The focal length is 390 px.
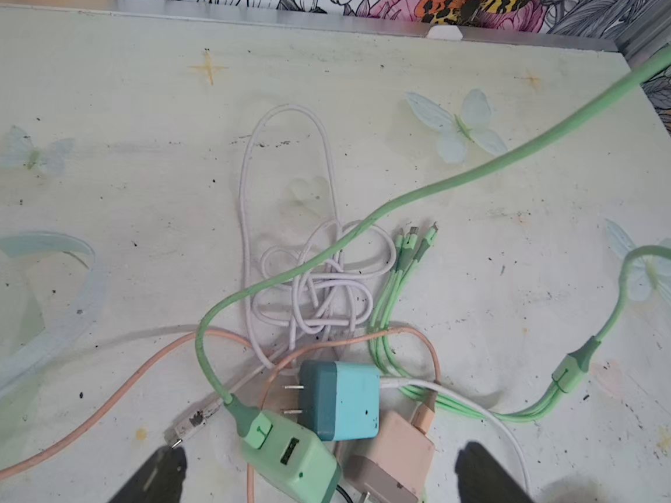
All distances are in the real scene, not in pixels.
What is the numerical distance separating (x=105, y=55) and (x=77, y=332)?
0.682 ft

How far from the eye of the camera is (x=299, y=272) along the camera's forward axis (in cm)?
28.6

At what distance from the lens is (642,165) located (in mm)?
485

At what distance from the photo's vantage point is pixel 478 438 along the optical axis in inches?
11.50

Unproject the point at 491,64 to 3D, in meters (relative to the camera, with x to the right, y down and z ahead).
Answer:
(0.181, -0.205, 0.464)

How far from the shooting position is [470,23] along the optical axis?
50.8 centimetres

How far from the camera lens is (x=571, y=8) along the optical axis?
533 mm

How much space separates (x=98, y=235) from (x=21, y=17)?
186mm

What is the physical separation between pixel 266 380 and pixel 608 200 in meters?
0.41

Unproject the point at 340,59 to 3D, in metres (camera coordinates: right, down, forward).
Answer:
(0.004, -0.178, 0.387)

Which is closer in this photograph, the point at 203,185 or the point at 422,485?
the point at 422,485

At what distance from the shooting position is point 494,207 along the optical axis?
381 millimetres

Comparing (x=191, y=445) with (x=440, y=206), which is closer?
(x=191, y=445)

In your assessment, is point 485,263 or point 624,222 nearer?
point 485,263

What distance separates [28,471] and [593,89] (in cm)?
65.6

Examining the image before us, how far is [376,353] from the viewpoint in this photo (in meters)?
0.28

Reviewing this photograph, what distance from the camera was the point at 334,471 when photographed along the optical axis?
21.1 centimetres
